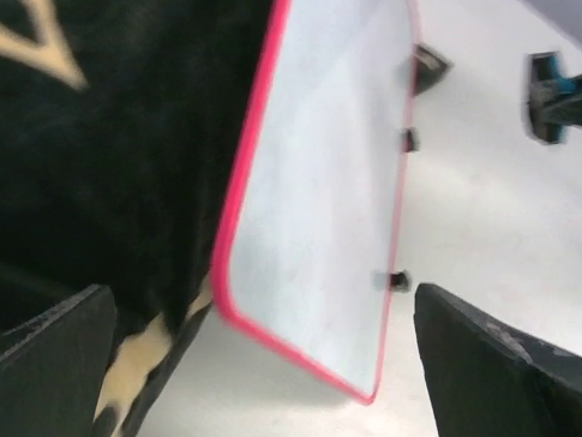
Operator: does the surface at (4, 180) sit further than 0.53 m away from the lens
Answer yes or no.
Robot: no
Operator: Tell me the distance from the viewpoint to the surface at (168, 34).
Robot: Roughly 0.286 m.
Operator: does the surface at (277, 210) exceed 0.4 m in distance from the camera
Answer yes or no.
Robot: no
